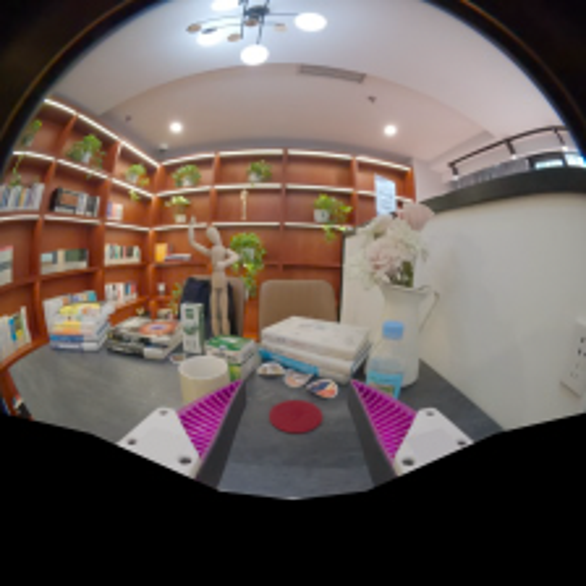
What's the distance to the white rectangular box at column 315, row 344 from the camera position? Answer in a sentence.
The depth of the white rectangular box at column 315, row 344 is 483 mm.
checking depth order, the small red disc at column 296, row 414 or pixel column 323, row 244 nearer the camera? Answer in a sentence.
Depth-wise, of the small red disc at column 296, row 414 and pixel column 323, row 244, the nearer is the small red disc at column 296, row 414.
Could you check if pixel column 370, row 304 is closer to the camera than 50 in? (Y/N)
Y
